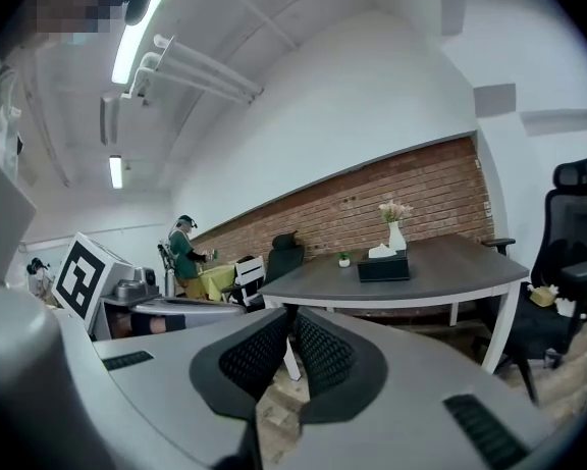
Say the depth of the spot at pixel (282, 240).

~148.6 cm

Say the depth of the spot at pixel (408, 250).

~84.9 cm

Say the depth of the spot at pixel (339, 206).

~131.4 cm

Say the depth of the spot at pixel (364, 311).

~129.3 cm

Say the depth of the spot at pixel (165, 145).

~207.6 cm

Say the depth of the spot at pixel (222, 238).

~243.6 cm

